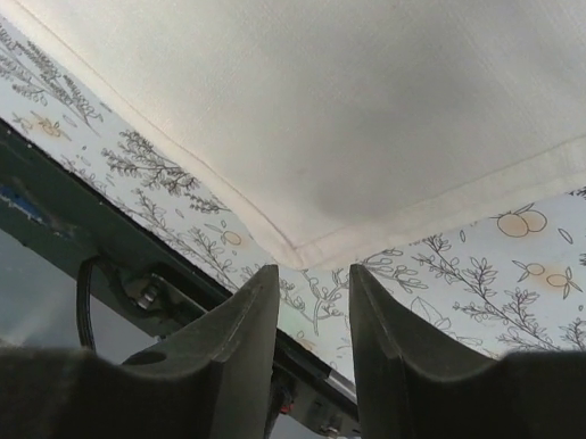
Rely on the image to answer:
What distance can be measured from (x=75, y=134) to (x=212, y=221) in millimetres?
71

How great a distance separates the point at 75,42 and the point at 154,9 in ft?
0.136

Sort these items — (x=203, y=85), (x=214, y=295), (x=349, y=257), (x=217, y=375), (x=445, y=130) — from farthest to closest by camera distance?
(x=214, y=295) → (x=349, y=257) → (x=203, y=85) → (x=445, y=130) → (x=217, y=375)

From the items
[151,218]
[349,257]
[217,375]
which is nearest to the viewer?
[217,375]

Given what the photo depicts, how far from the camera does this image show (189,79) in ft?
0.499

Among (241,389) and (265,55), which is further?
(265,55)

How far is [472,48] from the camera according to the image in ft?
0.355

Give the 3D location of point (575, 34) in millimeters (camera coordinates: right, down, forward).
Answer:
(64, -42, 97)

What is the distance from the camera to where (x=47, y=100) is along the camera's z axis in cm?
19.2

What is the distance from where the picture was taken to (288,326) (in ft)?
0.849

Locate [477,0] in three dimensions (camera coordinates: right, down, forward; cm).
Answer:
(4.3, -5.1, 10.0)

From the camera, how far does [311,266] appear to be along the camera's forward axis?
0.205m

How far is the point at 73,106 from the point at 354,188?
121 millimetres

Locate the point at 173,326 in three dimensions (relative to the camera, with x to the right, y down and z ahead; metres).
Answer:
(-0.084, 0.076, 0.319)

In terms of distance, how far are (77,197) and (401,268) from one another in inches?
6.85

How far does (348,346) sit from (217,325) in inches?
6.64

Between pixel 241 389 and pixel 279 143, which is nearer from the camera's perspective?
pixel 241 389

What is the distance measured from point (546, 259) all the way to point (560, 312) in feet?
0.099

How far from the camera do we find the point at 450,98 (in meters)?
0.120

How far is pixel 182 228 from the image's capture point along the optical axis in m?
0.225

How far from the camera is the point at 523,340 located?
0.184m

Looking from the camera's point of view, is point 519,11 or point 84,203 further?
point 84,203

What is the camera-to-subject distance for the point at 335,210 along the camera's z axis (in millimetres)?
172
